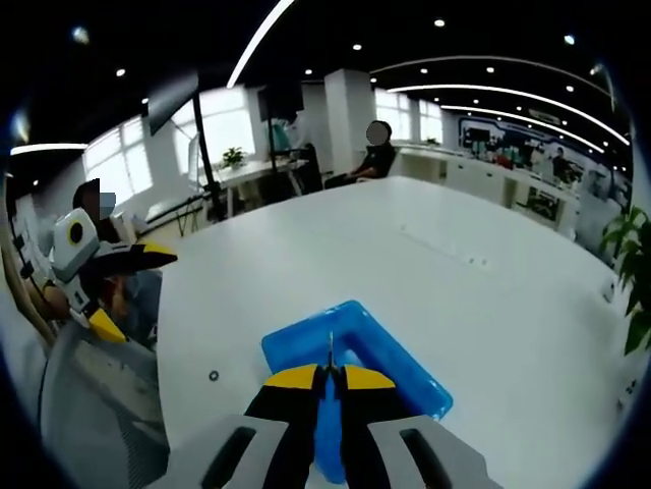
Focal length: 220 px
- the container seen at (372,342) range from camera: 9 in
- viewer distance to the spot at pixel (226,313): 13 in
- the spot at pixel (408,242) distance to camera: 18 in
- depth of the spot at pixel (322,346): 10 in
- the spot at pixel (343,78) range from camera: 108 in
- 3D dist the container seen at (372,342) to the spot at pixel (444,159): 110 in
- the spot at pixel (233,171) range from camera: 93 in
